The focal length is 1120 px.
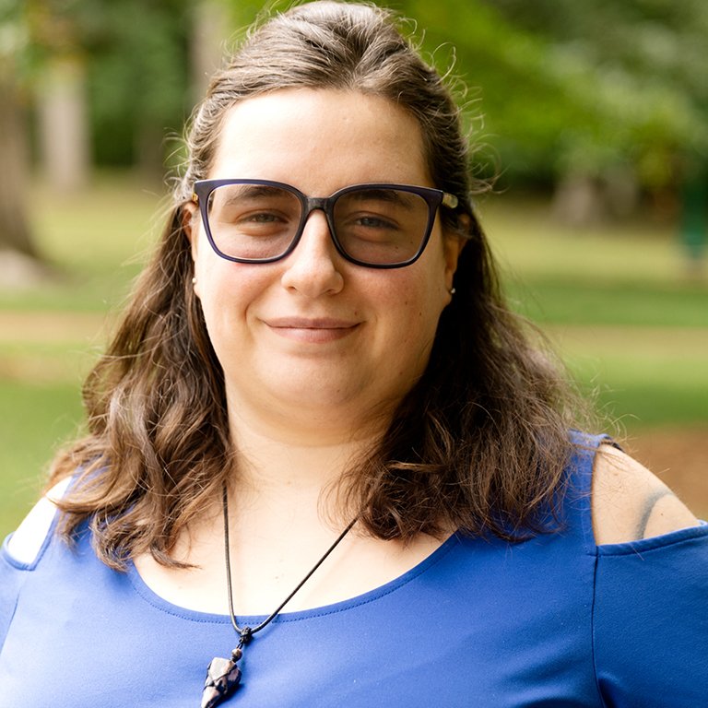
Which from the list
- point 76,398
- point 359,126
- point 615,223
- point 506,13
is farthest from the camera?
point 615,223

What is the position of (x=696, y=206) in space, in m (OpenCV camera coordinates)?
(7.70, -3.30, 25.25)

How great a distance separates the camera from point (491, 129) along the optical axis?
36.6 ft

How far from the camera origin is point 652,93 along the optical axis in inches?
529

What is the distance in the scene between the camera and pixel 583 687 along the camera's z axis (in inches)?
65.8

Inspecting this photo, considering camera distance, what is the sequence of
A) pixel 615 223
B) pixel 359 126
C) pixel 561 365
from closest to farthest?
pixel 359 126
pixel 561 365
pixel 615 223

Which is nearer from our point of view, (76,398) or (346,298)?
(346,298)

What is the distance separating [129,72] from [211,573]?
35.1m

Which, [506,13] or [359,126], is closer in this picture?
[359,126]

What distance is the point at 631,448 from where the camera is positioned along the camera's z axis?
84.6 inches

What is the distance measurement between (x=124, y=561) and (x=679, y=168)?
74.1ft

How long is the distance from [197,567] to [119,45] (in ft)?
64.1

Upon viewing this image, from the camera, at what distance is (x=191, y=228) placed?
215 cm

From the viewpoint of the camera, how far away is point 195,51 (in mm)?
32375

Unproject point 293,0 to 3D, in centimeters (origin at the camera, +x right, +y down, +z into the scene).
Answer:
(-24, -141, 447)

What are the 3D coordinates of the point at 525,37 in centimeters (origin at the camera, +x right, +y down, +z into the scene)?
(162, -301, 1066)

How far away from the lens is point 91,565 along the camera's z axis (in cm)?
200

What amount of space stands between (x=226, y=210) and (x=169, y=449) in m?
0.54

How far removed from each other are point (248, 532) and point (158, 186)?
1426 inches

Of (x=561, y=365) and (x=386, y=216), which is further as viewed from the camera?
(x=561, y=365)

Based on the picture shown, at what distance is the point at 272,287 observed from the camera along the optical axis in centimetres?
187

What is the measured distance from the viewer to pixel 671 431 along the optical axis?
805 centimetres

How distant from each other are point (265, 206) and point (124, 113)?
3926 centimetres
